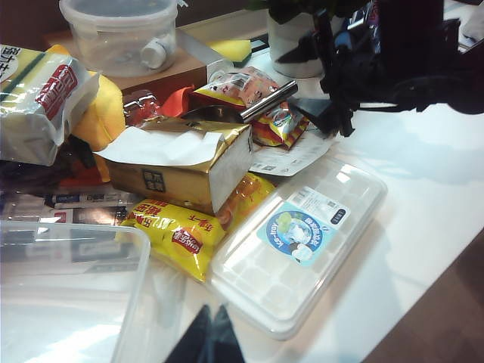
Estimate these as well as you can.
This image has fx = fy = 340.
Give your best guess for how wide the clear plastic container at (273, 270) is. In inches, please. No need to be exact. The span of the clear plastic container at (273, 270) from edge to edge is 4 inches.
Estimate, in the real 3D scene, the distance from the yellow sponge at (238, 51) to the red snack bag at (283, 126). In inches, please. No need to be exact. The yellow sponge at (238, 51) and the red snack bag at (283, 126) sit about 12 inches from each other.
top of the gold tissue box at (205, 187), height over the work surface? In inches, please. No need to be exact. The top of the gold tissue box at (205, 187) is 5 inches above the work surface.
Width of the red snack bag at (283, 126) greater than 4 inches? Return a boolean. false
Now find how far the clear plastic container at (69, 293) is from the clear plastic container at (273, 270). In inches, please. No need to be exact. The estimated distance from the clear plastic container at (69, 293) to the clear plastic container at (273, 270) is 9 inches.
